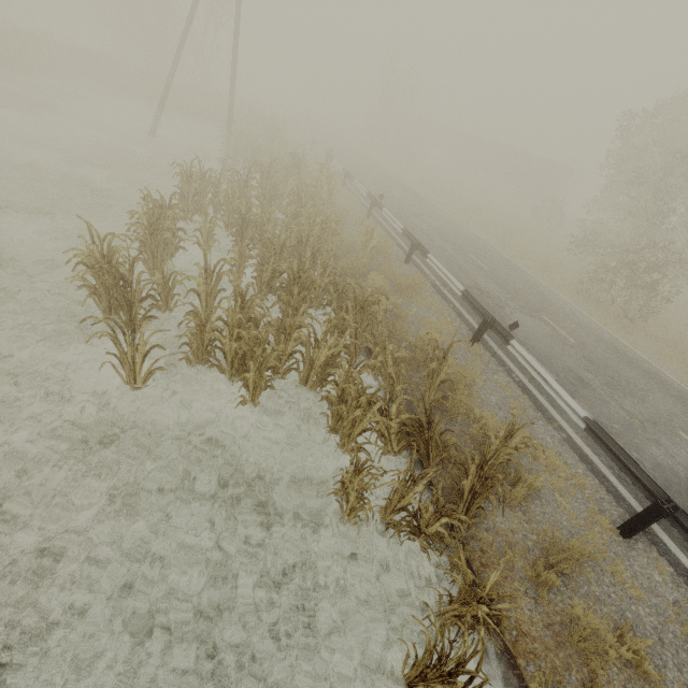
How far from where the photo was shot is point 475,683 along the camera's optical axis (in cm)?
397

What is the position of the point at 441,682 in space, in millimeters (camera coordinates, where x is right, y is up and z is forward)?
(872, -3029, 3082)

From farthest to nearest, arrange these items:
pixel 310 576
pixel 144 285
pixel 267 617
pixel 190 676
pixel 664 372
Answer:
pixel 664 372 → pixel 144 285 → pixel 310 576 → pixel 267 617 → pixel 190 676

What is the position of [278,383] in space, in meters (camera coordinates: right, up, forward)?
(-1.31, -0.79, 6.91)

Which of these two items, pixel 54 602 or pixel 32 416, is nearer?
pixel 54 602

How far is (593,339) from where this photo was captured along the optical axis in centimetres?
1199

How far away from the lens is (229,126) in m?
18.2

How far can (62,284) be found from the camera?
24.1 ft

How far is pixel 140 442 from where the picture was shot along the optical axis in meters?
5.14

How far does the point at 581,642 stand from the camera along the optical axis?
4031 millimetres

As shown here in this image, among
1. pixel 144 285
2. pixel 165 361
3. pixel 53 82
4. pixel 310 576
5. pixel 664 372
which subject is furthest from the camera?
pixel 53 82

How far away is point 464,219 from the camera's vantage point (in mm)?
23922

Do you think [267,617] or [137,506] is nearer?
[267,617]

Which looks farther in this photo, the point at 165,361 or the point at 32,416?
the point at 165,361

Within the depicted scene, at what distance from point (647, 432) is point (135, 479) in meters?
10.5

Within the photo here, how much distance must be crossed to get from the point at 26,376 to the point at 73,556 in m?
3.12

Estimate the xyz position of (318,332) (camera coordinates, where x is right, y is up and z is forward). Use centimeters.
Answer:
(-64, 28, 866)

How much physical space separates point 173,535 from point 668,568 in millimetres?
7413

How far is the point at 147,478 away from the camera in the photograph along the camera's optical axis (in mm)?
4766

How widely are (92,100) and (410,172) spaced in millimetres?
25360

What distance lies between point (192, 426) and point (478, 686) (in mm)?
4758

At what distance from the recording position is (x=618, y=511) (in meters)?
6.09
